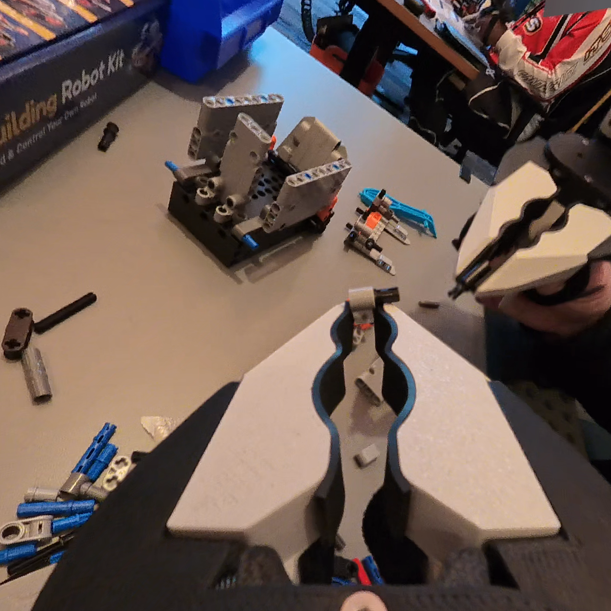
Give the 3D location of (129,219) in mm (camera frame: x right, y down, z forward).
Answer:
(-105, -51, 272)

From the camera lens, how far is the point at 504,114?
66.35 inches

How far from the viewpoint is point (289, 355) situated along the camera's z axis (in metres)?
0.105

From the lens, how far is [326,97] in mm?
514

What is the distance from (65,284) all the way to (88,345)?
1.49 inches

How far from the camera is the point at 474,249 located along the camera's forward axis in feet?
0.592

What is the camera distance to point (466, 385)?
0.285 ft

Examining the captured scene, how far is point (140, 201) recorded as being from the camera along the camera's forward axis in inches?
11.20

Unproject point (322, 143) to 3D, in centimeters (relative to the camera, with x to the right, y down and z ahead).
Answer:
(1.6, -11.8, 30.8)

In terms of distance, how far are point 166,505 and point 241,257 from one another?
223 mm

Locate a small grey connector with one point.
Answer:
(362, 301)

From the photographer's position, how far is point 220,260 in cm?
27.9

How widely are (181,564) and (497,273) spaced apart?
0.167m

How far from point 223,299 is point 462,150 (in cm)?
207.0

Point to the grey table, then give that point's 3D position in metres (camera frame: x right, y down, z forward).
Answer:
[127, 324], at (-0.091, 0.012, 0.227)

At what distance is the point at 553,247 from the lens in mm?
180
